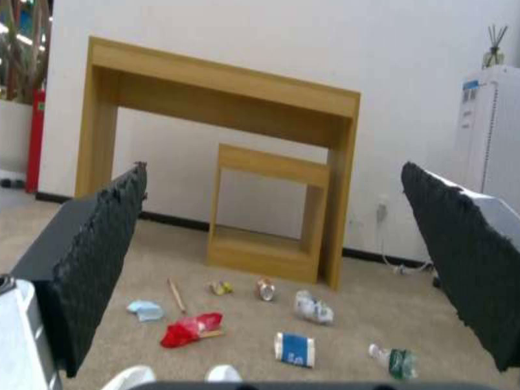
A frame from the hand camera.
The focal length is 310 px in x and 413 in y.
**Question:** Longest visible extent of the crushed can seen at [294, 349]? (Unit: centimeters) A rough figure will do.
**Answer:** 12 centimeters

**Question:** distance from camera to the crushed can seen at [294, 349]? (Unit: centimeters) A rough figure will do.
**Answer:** 95 centimeters

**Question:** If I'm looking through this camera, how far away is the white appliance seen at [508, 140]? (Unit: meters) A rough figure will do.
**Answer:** 1.62 meters

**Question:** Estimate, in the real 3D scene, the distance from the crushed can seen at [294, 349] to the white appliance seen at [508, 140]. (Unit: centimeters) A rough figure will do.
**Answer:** 150 centimeters

